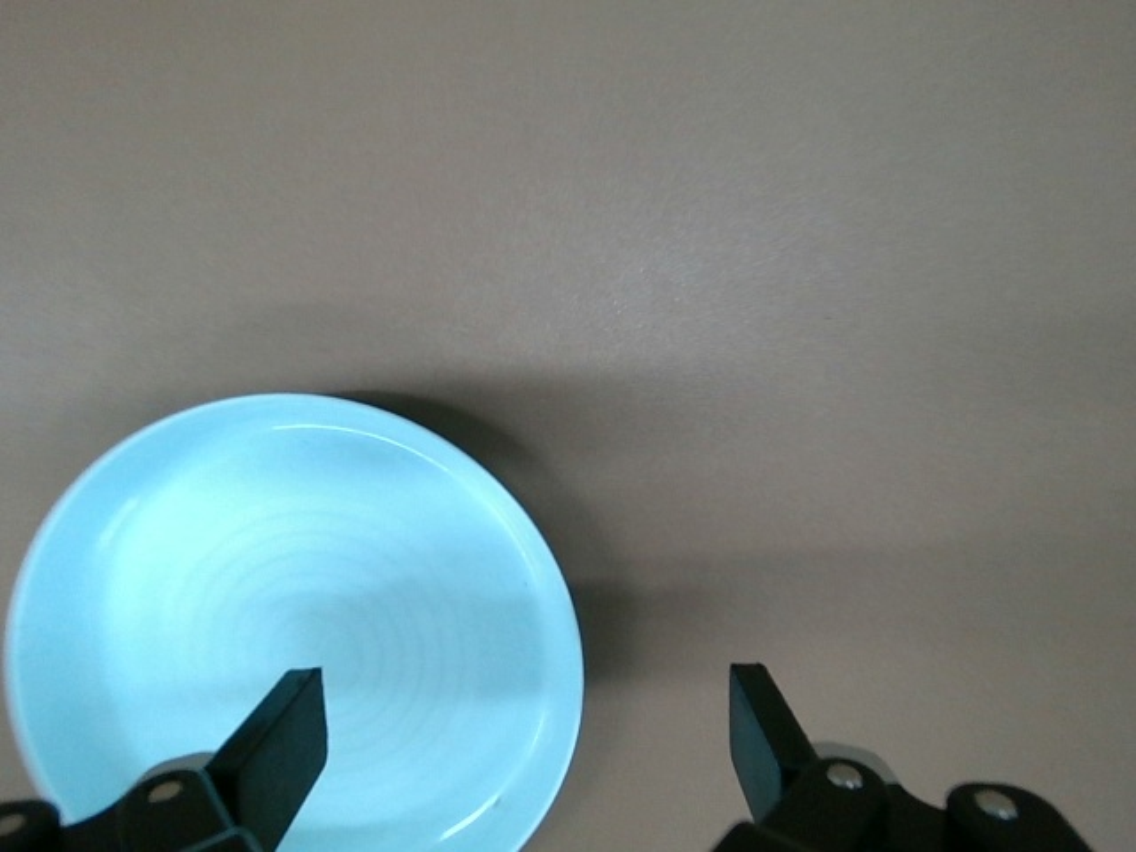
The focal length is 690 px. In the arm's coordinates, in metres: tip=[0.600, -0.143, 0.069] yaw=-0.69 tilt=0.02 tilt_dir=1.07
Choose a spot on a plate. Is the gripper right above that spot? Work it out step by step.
Plate: at (258, 536)
Going straight down, the gripper lands at: (539, 585)
Gap right in the image ≈ -0.098 m
Gap up in the image ≈ 0.016 m
Image right, in the arm's axes = (cos(yaw), sin(yaw)) = (cos(-0.69), sin(-0.69)) = (0.771, -0.637)
Image up, in the arm's axes = (-sin(yaw), cos(yaw)) = (0.637, 0.771)
Move = gap right × image right + gap up × image up = -0.098 × (0.771, -0.637) + 0.016 × (0.637, 0.771) = (-0.065, 0.075) m
Target = tip + move = (0.600, -0.143) + (-0.065, 0.075) = (0.535, -0.068) m
Distance to move = √((-0.065)² + 0.075²) = 0.099 m
Lined up (within 0.02 m)? 0.099 ≥ 0.02, so no
